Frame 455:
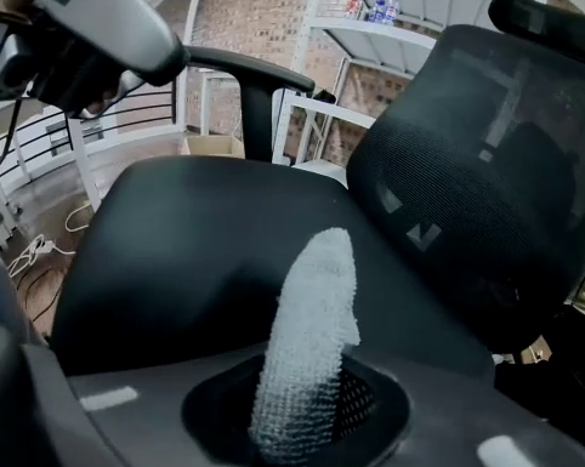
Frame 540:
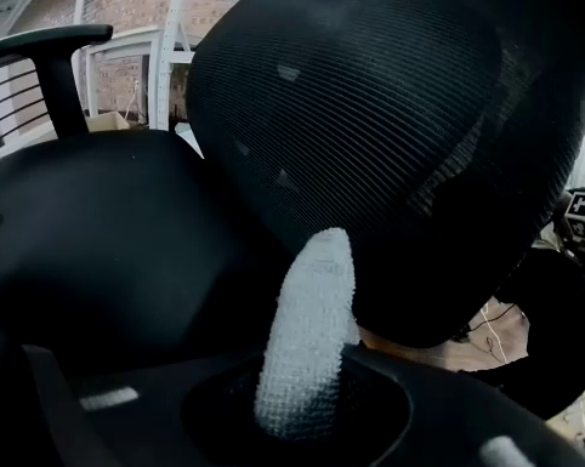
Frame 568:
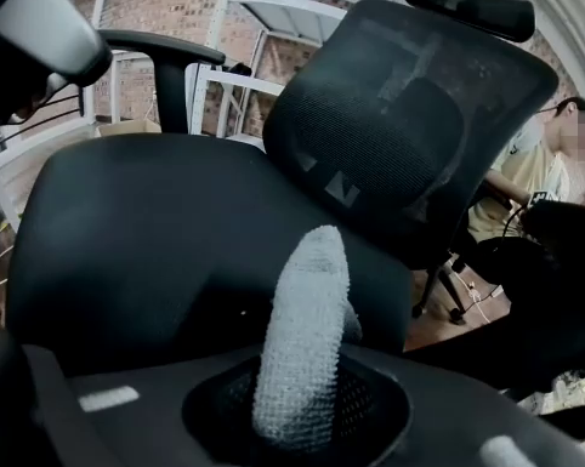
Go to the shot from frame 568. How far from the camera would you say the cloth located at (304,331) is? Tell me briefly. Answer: It's roughly 6.7 centimetres from the lens.
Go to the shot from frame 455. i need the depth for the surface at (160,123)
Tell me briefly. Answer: That's 213.9 centimetres.
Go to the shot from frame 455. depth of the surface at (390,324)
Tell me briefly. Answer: Approximately 14.9 centimetres.
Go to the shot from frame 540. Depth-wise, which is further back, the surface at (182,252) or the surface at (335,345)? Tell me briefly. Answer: I think the surface at (182,252).
